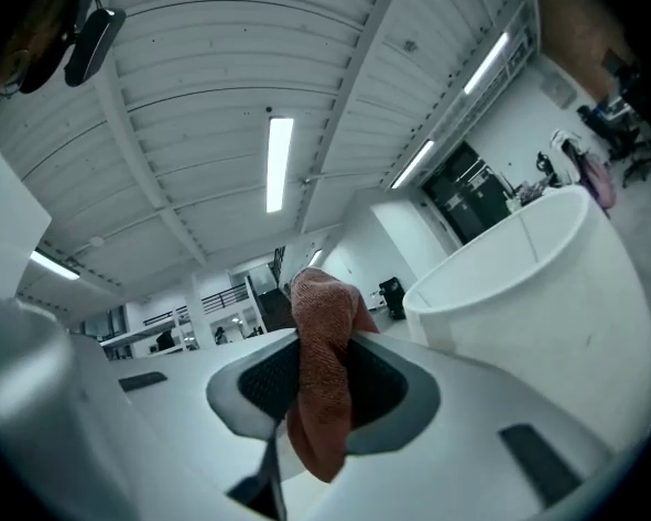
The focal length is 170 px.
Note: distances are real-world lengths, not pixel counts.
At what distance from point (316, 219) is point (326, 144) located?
192.7cm

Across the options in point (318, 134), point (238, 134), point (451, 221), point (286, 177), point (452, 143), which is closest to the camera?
point (238, 134)

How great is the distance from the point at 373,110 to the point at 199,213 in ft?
9.08

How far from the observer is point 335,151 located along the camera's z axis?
7.023ft

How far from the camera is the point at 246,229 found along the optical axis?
281.5 centimetres

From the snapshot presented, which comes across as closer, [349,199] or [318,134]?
[318,134]

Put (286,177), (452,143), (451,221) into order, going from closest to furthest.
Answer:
(286,177) < (452,143) < (451,221)

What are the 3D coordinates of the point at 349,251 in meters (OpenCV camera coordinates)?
(0.631, -0.227, 4.289)

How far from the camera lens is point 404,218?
347.8cm

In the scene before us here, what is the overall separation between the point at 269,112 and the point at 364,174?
7.205ft

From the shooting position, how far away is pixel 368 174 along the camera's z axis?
303.3 cm

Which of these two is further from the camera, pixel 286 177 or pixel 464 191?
pixel 464 191

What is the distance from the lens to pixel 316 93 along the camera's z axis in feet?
4.03

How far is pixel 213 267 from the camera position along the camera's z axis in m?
2.81

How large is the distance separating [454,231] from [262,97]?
5.24 metres

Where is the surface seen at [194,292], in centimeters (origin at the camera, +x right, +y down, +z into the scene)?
(-233.8, 60.9, 251.3)

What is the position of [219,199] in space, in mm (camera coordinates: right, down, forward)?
(-1428, -801, 1926)

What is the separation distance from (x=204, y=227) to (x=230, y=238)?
0.63 meters

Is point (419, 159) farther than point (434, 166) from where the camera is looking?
No

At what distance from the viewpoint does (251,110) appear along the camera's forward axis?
3.723ft

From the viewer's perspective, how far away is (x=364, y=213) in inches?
136.88

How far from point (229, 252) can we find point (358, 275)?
310.0 cm

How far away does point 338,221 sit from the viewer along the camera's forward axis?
417.8 centimetres
